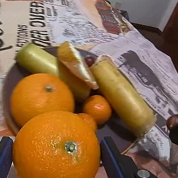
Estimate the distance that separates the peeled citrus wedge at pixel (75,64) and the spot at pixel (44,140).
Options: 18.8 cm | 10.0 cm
10.0 cm
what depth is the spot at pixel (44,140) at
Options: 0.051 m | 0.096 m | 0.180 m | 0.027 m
0.096 m
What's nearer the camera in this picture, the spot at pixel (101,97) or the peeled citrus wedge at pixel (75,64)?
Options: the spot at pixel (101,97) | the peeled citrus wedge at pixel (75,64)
the peeled citrus wedge at pixel (75,64)
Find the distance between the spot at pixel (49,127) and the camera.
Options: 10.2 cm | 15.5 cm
10.2 cm
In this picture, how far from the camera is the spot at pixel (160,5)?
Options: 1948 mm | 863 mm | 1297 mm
1948 mm
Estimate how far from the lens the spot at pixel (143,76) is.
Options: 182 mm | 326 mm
326 mm
